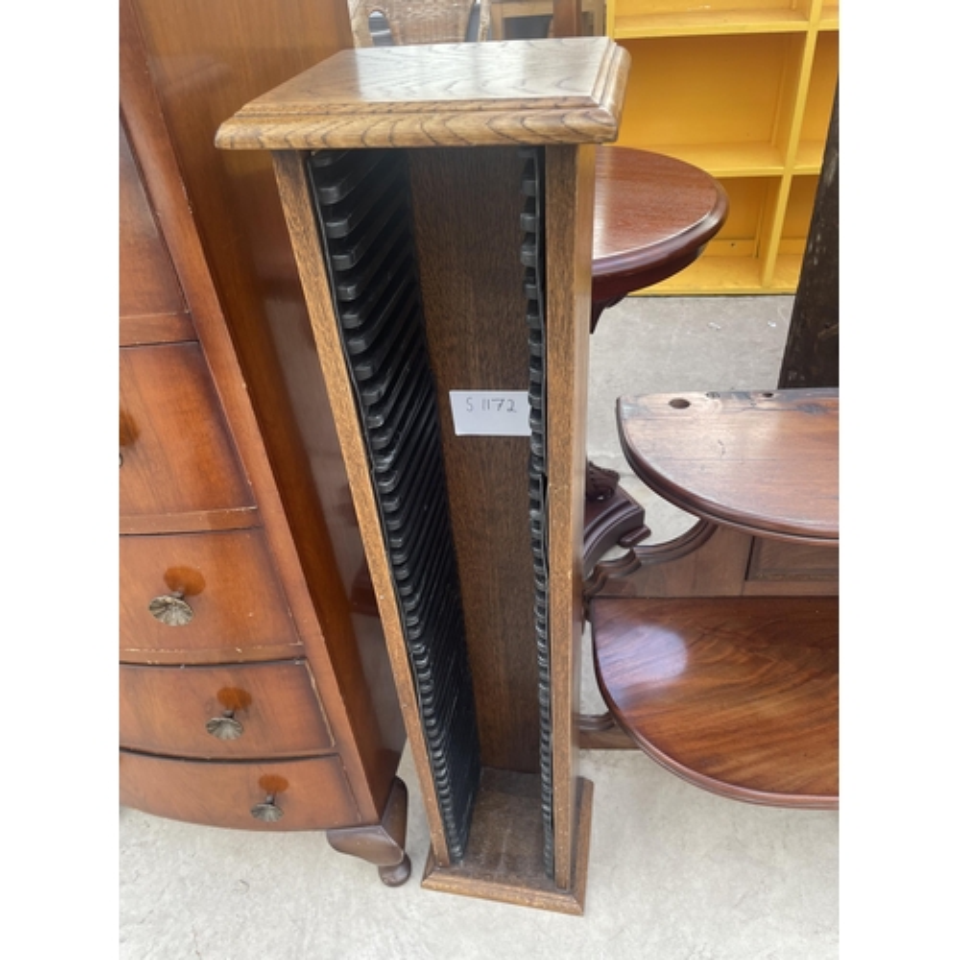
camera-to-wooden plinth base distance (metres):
1.57
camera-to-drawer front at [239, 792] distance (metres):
1.46
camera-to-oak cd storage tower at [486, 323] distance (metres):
1.17
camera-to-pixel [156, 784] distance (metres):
1.48
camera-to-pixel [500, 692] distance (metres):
1.55
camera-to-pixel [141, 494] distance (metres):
1.15
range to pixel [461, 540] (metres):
1.37
